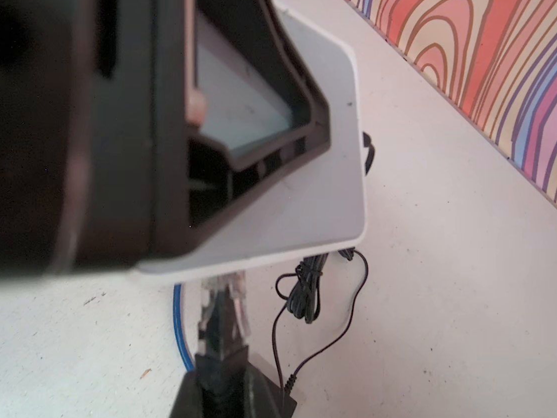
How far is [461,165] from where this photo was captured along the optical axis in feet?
1.537

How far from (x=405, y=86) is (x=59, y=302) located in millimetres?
473

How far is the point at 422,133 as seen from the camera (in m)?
0.463

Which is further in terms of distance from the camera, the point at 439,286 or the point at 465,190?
the point at 465,190

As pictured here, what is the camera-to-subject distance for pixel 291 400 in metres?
0.264

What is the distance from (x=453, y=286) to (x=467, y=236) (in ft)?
0.212

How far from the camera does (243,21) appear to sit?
73 mm

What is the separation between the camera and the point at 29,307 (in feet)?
0.755

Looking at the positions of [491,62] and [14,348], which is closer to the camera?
[14,348]

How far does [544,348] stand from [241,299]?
44.1 cm

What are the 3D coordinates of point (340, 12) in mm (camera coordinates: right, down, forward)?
(83, -263, 493)

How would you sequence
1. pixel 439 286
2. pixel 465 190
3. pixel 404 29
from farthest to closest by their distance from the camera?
1. pixel 404 29
2. pixel 465 190
3. pixel 439 286

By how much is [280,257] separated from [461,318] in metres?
0.354

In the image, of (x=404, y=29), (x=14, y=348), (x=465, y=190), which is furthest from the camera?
(x=404, y=29)

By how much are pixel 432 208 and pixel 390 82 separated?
168 mm

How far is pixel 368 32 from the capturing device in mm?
498

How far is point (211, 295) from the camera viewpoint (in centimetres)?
8.7

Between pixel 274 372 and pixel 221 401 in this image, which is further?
pixel 274 372

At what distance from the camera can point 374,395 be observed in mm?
319

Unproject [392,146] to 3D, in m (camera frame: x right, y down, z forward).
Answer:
(0.131, -0.071, 0.435)

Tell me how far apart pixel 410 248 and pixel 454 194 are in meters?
0.104

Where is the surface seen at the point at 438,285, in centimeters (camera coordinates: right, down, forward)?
(16.0, 7.3, 38.8)

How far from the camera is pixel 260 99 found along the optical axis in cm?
8.7
